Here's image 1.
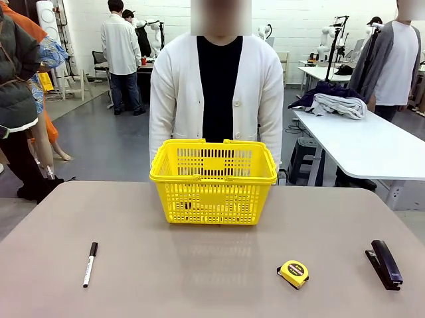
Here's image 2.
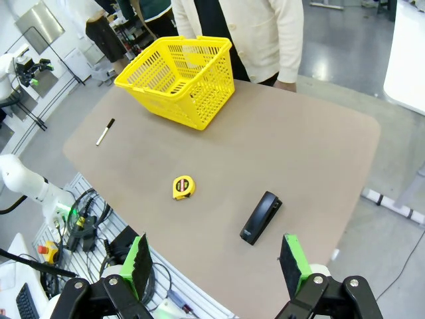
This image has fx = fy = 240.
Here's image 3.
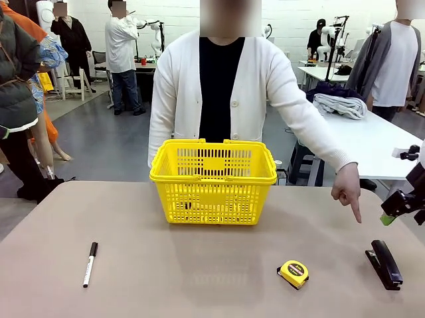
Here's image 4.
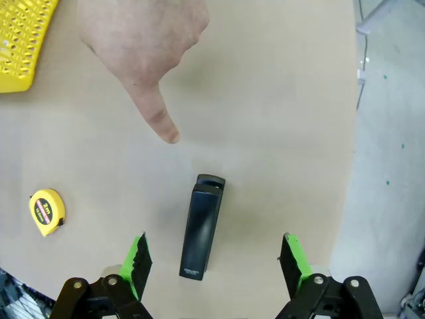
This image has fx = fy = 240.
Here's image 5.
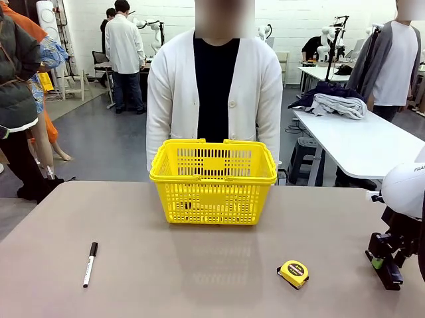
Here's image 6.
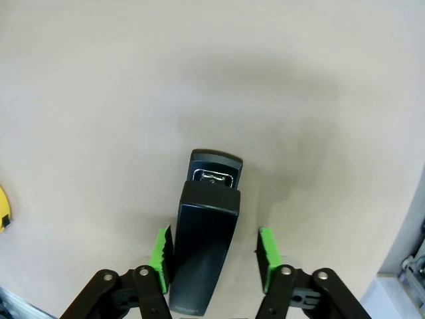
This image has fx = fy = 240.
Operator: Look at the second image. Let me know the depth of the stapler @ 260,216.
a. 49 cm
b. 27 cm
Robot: a.
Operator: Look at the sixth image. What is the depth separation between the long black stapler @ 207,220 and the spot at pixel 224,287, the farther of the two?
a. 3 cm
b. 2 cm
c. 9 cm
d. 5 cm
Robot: c.
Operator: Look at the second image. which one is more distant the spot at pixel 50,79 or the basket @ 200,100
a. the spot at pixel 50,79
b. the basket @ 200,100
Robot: a.
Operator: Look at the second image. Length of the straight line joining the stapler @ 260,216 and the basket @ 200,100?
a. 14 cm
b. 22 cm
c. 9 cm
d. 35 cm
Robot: d.
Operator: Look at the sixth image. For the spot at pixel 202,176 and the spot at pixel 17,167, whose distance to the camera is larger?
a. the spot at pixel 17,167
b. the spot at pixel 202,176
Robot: a.
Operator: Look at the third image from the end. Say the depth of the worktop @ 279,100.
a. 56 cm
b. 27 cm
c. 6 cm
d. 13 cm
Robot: b.
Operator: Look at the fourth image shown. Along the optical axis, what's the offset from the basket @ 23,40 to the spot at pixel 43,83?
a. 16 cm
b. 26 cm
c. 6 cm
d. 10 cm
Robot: c.
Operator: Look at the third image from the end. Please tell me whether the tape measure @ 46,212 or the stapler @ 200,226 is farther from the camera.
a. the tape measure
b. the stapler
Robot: a.
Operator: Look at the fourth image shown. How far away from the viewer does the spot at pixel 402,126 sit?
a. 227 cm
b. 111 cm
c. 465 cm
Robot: b.
